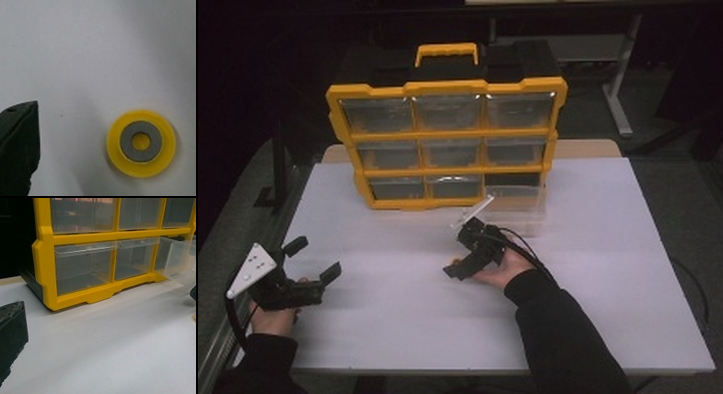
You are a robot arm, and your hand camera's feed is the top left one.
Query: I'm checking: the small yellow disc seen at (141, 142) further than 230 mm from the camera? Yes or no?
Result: no
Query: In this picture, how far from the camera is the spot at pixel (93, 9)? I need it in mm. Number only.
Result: 154
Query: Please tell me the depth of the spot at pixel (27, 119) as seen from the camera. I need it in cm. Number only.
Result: 8.5
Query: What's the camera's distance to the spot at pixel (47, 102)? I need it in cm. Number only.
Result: 13.9
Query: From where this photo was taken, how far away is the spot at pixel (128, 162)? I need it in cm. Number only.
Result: 11.7
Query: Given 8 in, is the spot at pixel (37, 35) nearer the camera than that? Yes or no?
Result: yes
